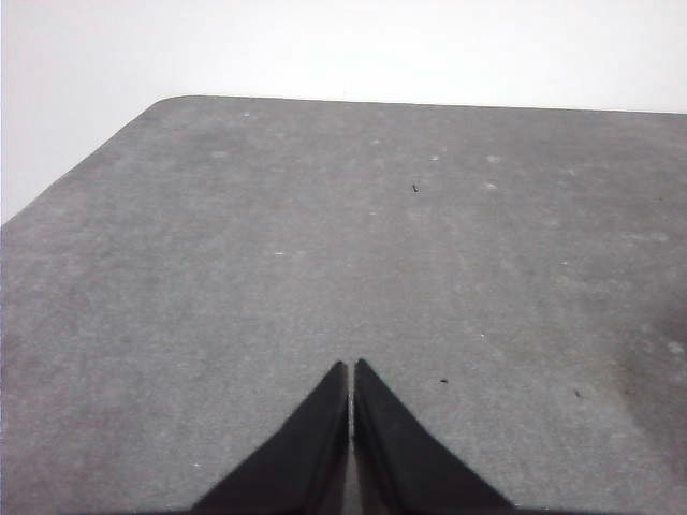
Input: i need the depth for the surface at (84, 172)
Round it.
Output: 0.50 metres.
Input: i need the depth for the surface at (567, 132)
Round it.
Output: 0.63 metres.
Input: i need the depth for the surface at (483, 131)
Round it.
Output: 0.63 metres.
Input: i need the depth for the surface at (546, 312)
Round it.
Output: 0.33 metres.
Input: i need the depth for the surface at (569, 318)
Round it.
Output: 0.33 metres.
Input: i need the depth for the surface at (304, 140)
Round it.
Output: 0.59 metres.
